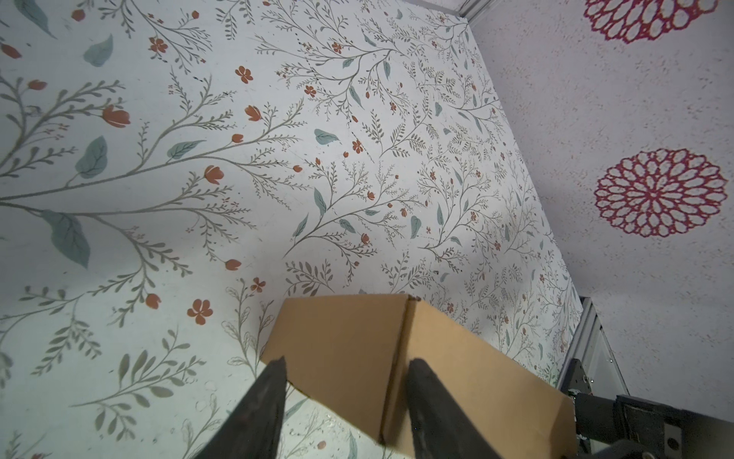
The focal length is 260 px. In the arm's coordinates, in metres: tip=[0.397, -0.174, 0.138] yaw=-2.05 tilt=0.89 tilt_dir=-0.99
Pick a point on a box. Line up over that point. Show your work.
Box: at (350, 341)
Spot straight below the gripper: (269, 338)
Gap right in the image ≈ 0.008 m
Gap up in the image ≈ 0.008 m
Image right, in the arm's axes = (cos(yaw), sin(yaw)) = (cos(-2.05), sin(-2.05)) = (-0.461, -0.887)
Image up, in the arm's axes = (-sin(yaw), cos(yaw)) = (0.887, -0.461)
Move = gap right × image right + gap up × image up = 0.008 × (-0.461, -0.887) + 0.008 × (0.887, -0.461) = (0.003, -0.011) m
Target = tip + move = (0.397, -0.174) + (0.003, -0.011) = (0.400, -0.185) m
Length of the move = √(0.003² + (-0.011)²) = 0.011 m
Lined up before the move (within 0.02 m)? 0.011 < 0.02, so yes
